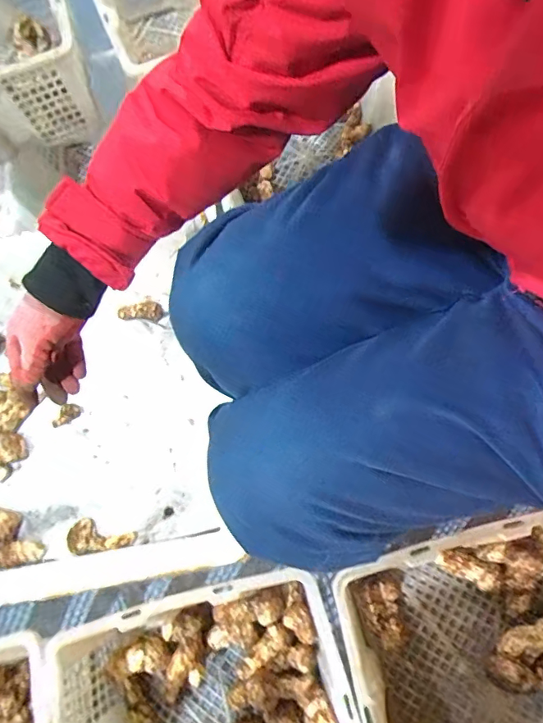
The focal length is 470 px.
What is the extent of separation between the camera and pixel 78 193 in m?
0.425

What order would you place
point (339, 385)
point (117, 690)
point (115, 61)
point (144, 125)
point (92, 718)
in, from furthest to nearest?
point (115, 61) → point (117, 690) → point (92, 718) → point (144, 125) → point (339, 385)

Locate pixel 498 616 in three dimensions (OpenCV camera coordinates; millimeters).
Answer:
(329, 371, 676)

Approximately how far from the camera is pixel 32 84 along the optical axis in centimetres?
72.8

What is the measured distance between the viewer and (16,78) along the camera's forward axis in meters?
0.712

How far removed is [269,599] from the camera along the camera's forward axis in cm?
65.5

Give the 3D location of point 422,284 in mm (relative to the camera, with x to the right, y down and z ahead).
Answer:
(113, -58, 350)

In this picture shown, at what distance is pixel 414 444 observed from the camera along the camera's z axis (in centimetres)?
30.9

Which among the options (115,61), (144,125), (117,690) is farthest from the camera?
(115,61)

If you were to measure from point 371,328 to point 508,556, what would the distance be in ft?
1.675

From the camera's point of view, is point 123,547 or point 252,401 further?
point 123,547

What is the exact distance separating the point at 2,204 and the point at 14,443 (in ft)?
1.312

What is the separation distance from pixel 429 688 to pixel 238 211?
696 millimetres

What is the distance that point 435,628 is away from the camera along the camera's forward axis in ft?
2.236

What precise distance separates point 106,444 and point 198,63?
545mm

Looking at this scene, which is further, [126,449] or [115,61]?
[115,61]

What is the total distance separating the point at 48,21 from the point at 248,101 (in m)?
0.762

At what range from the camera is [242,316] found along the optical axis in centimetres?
35.4

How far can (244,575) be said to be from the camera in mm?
588

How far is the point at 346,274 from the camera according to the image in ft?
1.128

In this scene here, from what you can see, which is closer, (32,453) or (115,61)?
(32,453)

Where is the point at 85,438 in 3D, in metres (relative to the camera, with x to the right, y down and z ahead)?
(-0.291, 0.121, 0.730)

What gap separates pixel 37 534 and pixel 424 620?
22.95 inches
